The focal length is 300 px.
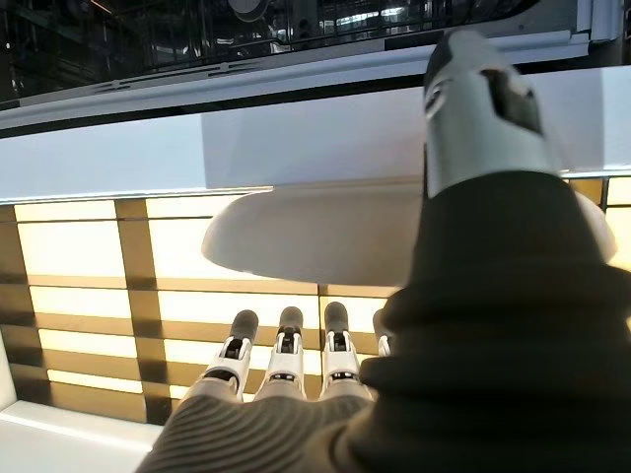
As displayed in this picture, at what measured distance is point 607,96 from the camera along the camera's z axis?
4.79 inches

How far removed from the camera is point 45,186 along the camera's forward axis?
190 millimetres

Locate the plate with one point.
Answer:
(296,236)

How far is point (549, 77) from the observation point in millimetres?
125

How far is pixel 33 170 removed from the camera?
0.189 m

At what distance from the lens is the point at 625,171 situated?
0.125 metres
